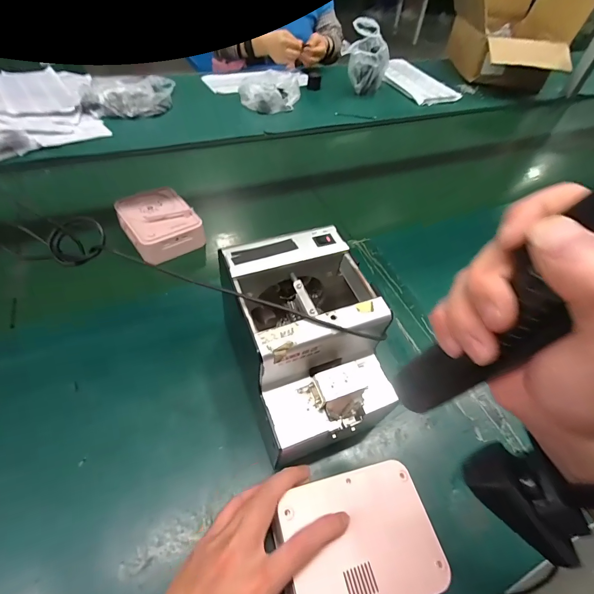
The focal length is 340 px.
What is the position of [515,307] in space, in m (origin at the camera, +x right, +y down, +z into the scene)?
(0.097, 0.004, 0.152)

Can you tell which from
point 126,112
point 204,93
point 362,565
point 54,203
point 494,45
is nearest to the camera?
point 362,565

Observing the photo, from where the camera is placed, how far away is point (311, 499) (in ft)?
0.933

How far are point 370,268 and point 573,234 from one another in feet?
1.354

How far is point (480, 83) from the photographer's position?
111.5 centimetres

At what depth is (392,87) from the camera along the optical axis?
3.386 ft

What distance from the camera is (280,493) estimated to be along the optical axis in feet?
0.928

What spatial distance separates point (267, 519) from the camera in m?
0.268

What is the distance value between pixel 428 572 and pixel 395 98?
1125mm

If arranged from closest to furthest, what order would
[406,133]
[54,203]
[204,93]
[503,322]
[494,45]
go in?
[503,322] < [54,203] < [204,93] < [494,45] < [406,133]

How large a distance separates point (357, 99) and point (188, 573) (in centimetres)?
114.8

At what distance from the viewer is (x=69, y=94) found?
0.805 metres

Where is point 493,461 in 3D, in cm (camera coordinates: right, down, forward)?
(11.7, 9.8, 20.3)

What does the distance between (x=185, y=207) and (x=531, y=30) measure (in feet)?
5.036

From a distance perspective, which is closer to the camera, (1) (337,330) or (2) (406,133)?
(1) (337,330)

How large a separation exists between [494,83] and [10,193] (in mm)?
1353

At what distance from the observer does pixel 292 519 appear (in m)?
0.272

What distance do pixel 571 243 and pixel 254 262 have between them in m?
0.243

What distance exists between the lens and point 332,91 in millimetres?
1019

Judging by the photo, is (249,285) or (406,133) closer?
(249,285)

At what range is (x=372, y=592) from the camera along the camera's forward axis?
0.255 meters

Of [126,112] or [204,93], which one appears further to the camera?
[204,93]

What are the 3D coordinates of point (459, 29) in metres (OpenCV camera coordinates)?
(0.628, -1.033, 1.321)
